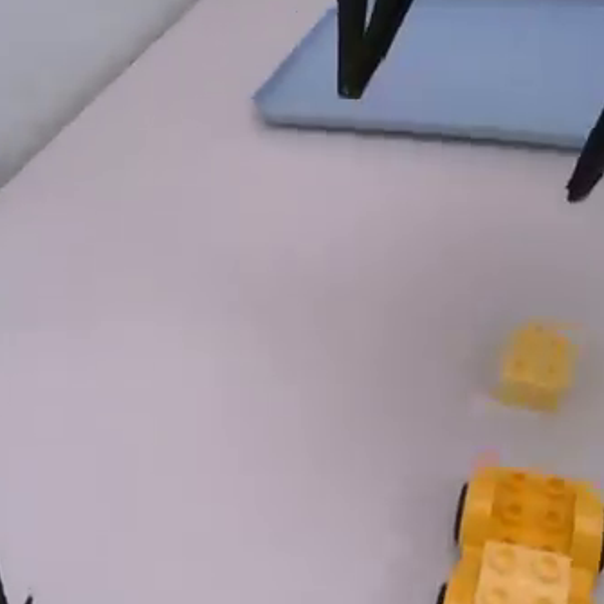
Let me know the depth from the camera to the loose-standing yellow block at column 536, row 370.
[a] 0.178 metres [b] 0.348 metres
b

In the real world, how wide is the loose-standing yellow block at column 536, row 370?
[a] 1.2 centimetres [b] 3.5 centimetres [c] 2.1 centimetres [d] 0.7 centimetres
b

